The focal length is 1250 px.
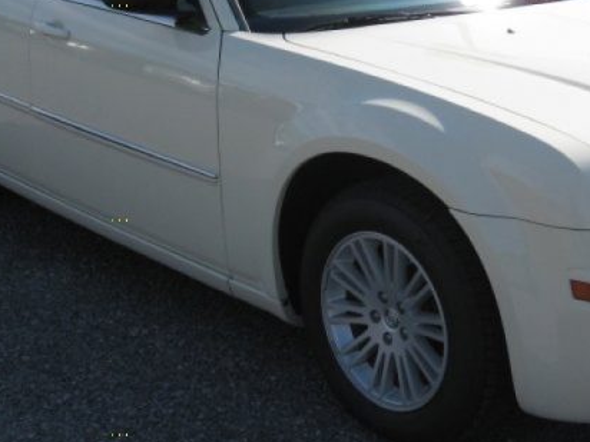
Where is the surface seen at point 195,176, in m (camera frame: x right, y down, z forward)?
(-0.33, -0.15, 4.14)

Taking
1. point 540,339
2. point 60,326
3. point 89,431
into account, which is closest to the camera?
point 540,339

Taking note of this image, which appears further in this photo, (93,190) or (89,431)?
(93,190)

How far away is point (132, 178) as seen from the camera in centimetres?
447

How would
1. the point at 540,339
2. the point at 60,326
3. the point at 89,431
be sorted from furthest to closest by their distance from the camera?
1. the point at 60,326
2. the point at 89,431
3. the point at 540,339

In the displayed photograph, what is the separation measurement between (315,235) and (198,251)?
0.65 metres

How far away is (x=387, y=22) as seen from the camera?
13.6ft

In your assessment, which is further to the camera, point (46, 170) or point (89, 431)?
point (46, 170)

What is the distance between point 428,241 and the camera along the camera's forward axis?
10.9 ft

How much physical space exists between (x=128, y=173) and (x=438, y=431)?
160 centimetres

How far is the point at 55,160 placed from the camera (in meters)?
4.96

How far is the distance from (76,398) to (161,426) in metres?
0.36

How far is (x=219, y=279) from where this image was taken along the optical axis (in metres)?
4.19

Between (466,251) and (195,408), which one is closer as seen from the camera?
(466,251)

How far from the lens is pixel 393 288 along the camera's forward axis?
11.7 feet

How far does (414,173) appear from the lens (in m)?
3.35

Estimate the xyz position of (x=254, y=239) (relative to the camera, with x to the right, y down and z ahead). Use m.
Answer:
(-0.13, 0.06, 3.95)

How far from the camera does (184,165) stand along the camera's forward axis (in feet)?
13.7

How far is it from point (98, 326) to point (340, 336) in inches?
46.7

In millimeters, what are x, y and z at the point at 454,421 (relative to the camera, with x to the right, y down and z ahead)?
(438, 549, 3426)

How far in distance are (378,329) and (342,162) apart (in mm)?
504

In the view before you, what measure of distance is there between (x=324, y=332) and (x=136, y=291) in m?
1.34

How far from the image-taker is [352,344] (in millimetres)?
3749
